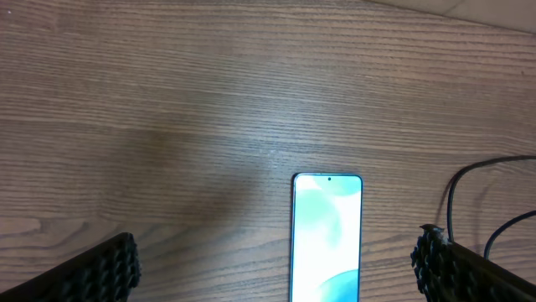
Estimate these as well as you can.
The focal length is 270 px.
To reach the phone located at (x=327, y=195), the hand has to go right.
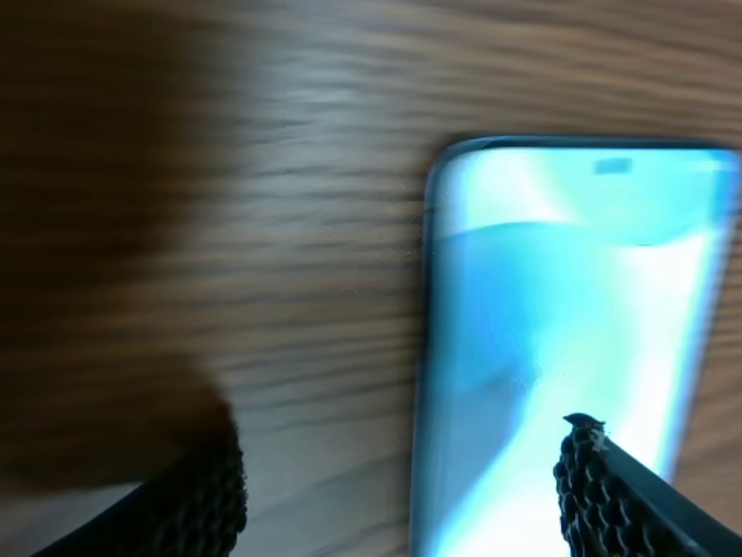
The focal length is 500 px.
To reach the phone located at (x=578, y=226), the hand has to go right.
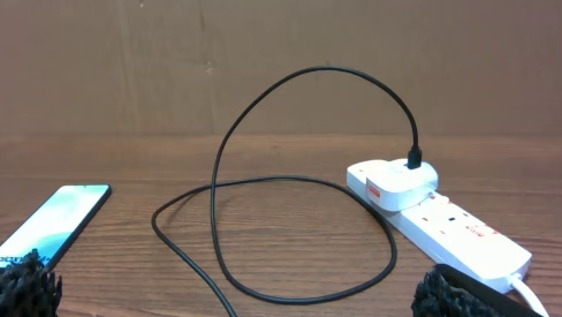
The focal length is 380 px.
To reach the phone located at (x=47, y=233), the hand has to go left.
